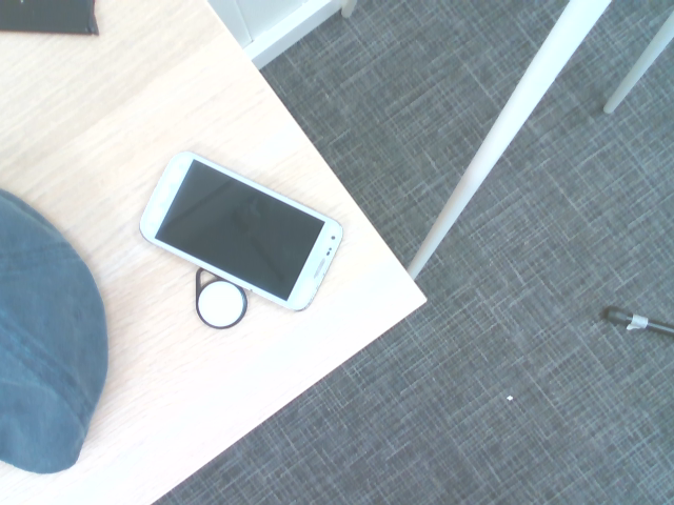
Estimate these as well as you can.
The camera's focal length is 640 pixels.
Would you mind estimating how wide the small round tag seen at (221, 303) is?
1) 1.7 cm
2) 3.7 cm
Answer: 2
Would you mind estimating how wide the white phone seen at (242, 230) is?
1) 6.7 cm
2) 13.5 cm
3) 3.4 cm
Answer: 1
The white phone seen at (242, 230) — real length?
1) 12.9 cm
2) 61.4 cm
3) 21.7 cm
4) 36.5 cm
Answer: 1
